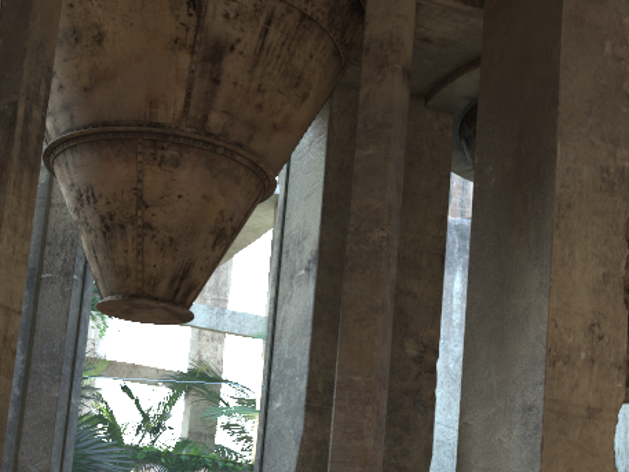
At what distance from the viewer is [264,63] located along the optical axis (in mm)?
9776

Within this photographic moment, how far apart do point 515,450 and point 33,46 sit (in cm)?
431

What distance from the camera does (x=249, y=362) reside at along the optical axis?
86.1ft

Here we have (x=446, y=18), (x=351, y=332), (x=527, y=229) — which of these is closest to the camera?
(x=527, y=229)

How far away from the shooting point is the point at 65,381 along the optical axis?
40.0ft

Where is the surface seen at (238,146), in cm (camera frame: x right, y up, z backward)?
(-61, 70, -982)

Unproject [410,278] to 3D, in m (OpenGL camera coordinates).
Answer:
(0.93, -0.42, -11.75)

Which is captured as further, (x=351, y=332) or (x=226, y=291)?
(x=226, y=291)

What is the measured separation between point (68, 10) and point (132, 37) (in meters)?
0.59

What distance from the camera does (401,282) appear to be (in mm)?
11696

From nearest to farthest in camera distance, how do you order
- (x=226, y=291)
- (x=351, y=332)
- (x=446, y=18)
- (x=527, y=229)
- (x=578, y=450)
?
(x=578, y=450)
(x=527, y=229)
(x=351, y=332)
(x=446, y=18)
(x=226, y=291)

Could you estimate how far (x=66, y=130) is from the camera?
9.82 m

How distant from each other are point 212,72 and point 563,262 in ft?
10.4

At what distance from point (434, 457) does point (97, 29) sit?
41.5 meters

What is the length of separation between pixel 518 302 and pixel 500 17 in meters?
2.38

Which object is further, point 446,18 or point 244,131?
point 446,18

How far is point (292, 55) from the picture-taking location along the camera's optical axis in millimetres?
9936

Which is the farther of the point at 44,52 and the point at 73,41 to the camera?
the point at 73,41

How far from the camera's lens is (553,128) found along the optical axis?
8.44 meters

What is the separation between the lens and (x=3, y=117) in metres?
8.39

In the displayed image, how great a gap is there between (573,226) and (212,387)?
153 feet

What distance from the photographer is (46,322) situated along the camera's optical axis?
12327 millimetres

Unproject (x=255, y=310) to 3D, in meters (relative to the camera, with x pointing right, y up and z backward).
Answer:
(-1.30, -1.64, -26.64)
